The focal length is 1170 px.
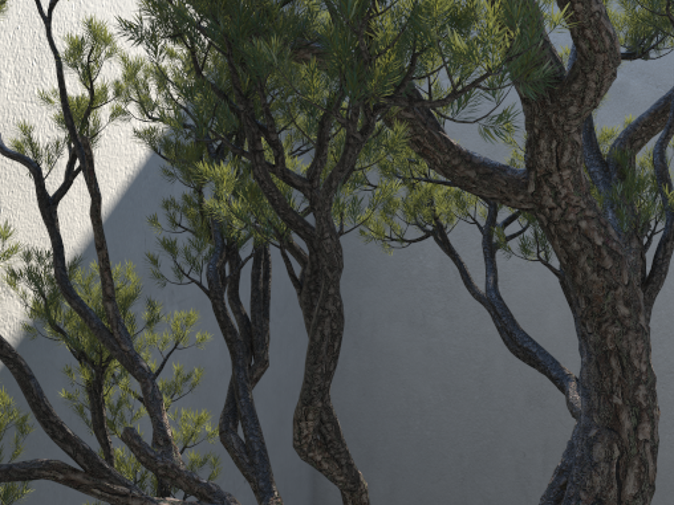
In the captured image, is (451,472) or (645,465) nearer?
(645,465)

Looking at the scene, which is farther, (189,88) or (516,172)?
(516,172)

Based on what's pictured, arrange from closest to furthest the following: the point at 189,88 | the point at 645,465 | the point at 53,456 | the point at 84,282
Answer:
the point at 189,88 → the point at 645,465 → the point at 84,282 → the point at 53,456

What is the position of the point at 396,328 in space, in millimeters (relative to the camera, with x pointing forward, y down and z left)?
(5147, 331, -258)

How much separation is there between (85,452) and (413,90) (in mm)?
823

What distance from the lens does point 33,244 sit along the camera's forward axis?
333 cm

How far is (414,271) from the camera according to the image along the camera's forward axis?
202 inches

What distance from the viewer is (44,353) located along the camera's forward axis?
11.1 feet

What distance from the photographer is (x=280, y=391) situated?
4937 mm

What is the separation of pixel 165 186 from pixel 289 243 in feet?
7.54

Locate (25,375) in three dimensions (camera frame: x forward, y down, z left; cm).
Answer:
(190, 20, 51)

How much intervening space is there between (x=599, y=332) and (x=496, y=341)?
302 cm

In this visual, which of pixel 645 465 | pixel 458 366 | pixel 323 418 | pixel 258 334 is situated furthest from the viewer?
pixel 458 366

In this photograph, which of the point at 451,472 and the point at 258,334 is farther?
the point at 451,472

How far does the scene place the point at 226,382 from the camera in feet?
14.6

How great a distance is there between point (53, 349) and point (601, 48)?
7.12ft

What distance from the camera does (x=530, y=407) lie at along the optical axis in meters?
4.93

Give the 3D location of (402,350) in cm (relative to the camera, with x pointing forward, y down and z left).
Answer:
(513, 43, -29)

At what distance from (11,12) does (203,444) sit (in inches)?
70.1

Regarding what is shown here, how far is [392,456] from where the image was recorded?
5147 mm

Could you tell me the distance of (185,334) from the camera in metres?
2.91

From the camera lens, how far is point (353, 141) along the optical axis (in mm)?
1393

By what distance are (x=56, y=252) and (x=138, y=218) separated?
153 centimetres
